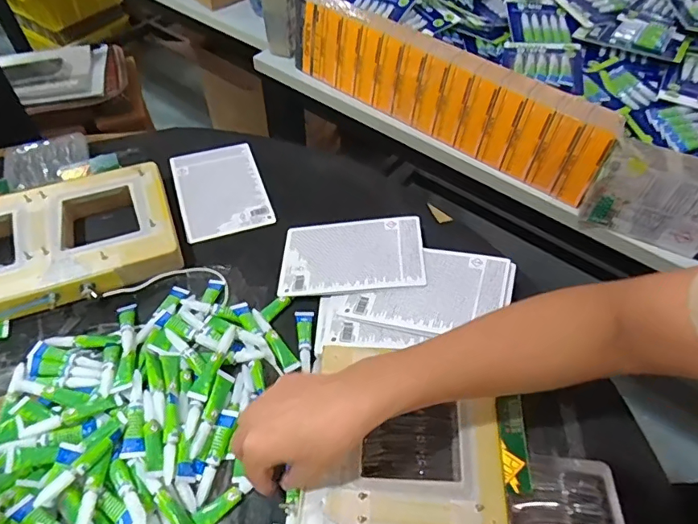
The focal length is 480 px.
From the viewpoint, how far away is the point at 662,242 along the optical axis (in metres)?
0.596

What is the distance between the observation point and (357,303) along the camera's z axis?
52.5 cm

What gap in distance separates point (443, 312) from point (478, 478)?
15.9 centimetres

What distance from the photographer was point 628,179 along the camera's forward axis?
561 millimetres

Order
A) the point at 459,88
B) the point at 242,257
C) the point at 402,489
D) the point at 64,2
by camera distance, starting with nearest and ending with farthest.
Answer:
the point at 402,489, the point at 242,257, the point at 459,88, the point at 64,2

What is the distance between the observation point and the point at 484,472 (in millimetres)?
413

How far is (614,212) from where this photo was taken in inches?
23.58

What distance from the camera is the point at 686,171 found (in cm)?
53.7

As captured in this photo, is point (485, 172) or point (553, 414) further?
point (485, 172)

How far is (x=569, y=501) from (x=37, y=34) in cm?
254.2

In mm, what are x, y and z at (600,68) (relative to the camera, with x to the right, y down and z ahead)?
(405, -312, 767)

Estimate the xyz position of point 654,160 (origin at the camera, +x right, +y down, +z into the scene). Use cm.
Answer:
(34.9, -11.6, 54.5)

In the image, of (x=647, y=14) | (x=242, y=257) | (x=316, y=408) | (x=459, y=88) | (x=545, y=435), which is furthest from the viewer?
(x=647, y=14)

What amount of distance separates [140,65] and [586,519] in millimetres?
2417

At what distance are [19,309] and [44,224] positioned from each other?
107 millimetres

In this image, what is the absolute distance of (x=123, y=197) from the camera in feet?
2.041

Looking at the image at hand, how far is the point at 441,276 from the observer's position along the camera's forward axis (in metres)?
0.532

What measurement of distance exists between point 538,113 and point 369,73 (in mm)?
273

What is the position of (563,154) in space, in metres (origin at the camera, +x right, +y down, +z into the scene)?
(0.276, -0.139, 0.613)

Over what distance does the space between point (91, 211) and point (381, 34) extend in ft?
1.553

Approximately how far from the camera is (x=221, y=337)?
0.496 metres

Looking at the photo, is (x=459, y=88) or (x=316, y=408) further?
(x=459, y=88)
